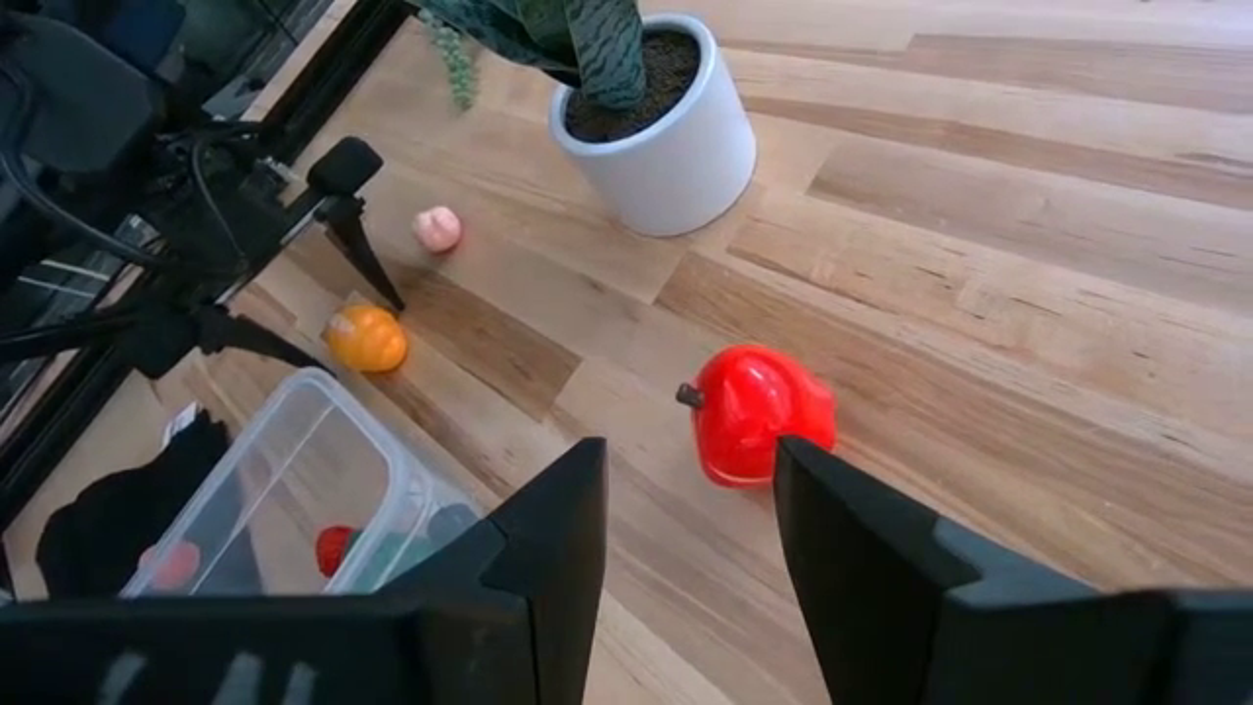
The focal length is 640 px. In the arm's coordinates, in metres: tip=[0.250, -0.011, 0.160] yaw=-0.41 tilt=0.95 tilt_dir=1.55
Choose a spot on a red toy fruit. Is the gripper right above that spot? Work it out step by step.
Red toy fruit: pixel (758, 400)
Going straight down, the gripper lands at: (878, 593)
Offset right in the image ≈ -0.024 m
Offset up in the image ≈ 0.066 m
Image right, in the arm's axes = (cos(yaw), sin(yaw)) = (cos(-0.41), sin(-0.41)) = (0.917, -0.399)
Image up, in the arm's axes = (-sin(yaw), cos(yaw)) = (0.399, 0.917)
Move = offset right × image right + offset up × image up = -0.024 × (0.917, -0.399) + 0.066 × (0.399, 0.917) = (0.004, 0.070) m
Goal = tip + move = (0.250, -0.011) + (0.004, 0.070) = (0.254, 0.059) m
Length of the move = √(0.004² + 0.070²) = 0.070 m
Lined up (within 0.02 m)? 0.070 ≥ 0.02, so no
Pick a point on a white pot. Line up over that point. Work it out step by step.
White pot: pixel (672, 175)
Going straight down, the gripper lands at: (878, 593)
Offset right in the image ≈ -0.058 m
Offset up in the image ≈ 0.198 m
Image right, in the arm's axes = (cos(yaw), sin(yaw)) = (cos(-0.41), sin(-0.41)) = (0.917, -0.399)
Image up, in the arm's axes = (-sin(yaw), cos(yaw)) = (0.399, 0.917)
Move = offset right × image right + offset up × image up = -0.058 × (0.917, -0.399) + 0.198 × (0.399, 0.917) = (0.026, 0.205) m
Goal = tip + move = (0.250, -0.011) + (0.026, 0.205) = (0.276, 0.194) m
Length of the move = √(0.026² + 0.205²) = 0.207 m
Lined up to begin with (within 0.02 m)? 0.207 ≥ 0.02, so no
